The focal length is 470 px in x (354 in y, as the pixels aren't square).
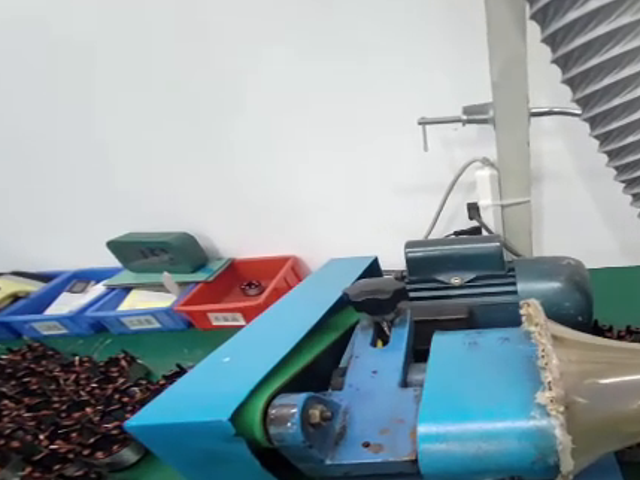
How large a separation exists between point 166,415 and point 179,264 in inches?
26.75

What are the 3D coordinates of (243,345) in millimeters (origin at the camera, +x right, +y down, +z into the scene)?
(-49, 86, 311)

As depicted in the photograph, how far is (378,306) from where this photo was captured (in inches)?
13.18

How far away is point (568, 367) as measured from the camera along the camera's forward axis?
0.750 feet

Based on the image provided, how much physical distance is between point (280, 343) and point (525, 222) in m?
0.47

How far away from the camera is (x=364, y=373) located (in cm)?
30.5

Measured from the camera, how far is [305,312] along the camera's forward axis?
35.6 centimetres

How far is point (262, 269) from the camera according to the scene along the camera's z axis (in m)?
0.91

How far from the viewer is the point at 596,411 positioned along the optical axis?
0.22 meters

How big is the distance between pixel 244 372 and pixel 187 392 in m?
0.03

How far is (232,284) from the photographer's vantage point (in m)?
0.90

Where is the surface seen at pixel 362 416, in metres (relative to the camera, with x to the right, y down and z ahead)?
(0.019, 0.134, 0.264)

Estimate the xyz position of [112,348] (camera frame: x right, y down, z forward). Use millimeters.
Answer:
(-276, 199, 728)

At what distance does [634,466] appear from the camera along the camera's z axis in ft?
1.04

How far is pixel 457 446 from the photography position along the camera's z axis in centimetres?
20.7
